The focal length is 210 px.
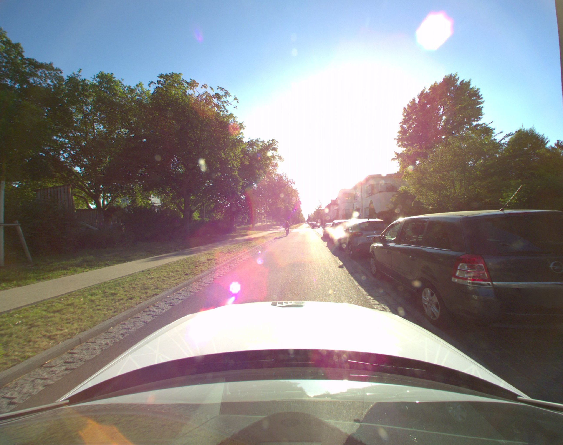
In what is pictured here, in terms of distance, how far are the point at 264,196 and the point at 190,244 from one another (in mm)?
20970

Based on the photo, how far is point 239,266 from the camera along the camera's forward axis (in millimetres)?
7489

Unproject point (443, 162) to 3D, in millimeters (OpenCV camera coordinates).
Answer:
(7167, -2639, 9571)

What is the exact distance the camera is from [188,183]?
51.4ft

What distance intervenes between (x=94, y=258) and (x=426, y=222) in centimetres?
1040

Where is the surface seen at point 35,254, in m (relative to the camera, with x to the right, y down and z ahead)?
(-9.50, 1.26, 7.99)

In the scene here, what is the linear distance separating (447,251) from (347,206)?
5039cm

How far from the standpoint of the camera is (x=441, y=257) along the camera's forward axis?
2871mm

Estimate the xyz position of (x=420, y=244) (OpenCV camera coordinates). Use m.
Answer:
(2.19, 0.38, 3.43)

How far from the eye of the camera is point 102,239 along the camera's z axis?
35.2 feet

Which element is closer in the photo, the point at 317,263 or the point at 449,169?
the point at 317,263

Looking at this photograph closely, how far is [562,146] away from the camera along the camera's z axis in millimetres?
7716

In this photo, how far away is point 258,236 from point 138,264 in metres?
13.5

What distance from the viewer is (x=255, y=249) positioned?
12068mm

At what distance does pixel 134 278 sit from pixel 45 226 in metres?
6.08

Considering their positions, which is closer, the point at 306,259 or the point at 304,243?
the point at 306,259

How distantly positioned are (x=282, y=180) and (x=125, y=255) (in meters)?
27.9

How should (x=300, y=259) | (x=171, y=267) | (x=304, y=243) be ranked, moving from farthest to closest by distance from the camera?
(x=304, y=243), (x=300, y=259), (x=171, y=267)

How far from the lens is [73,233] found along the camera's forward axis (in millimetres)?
9289

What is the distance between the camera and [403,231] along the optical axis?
13.5ft

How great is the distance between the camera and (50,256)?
24.9 feet

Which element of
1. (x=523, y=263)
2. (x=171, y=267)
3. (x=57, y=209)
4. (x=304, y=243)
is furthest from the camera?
(x=304, y=243)

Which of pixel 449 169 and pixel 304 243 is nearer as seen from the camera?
pixel 449 169
